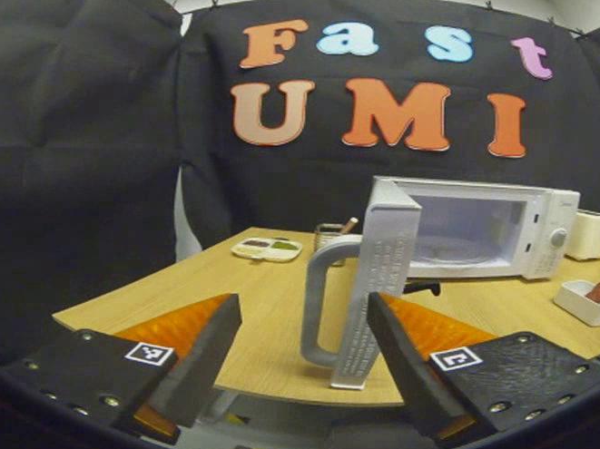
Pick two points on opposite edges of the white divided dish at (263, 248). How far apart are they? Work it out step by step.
Actual size ≈ 18.2 cm
Edge pixels: (231, 248), (300, 251)
Size in the image = sqrt((300 - 231)^2 + (251 - 248)^2) = 69 px
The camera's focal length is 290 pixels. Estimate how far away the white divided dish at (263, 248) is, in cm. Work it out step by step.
Distance = focal length * actual size / size in the image = 290 * 18.2 / 69 = 76.5 cm
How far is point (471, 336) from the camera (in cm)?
8.6
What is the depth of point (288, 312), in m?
0.438
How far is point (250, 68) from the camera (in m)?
1.090
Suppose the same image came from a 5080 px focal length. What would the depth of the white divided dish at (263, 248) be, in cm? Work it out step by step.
Distance = focal length * actual size / size in the image = 5080 * 18.2 / 69 = 1339.9 cm
